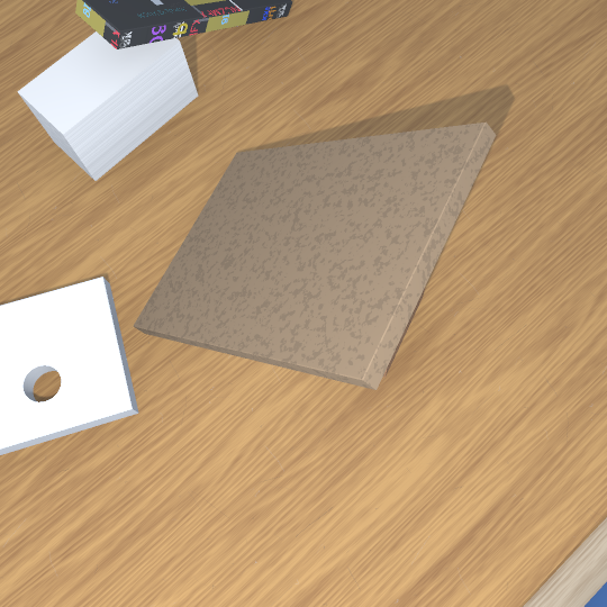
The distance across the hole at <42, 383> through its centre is 2.4 cm.
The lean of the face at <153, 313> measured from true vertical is 47°.
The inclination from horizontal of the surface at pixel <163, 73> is 90°.
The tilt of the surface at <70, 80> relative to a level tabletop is 0°.
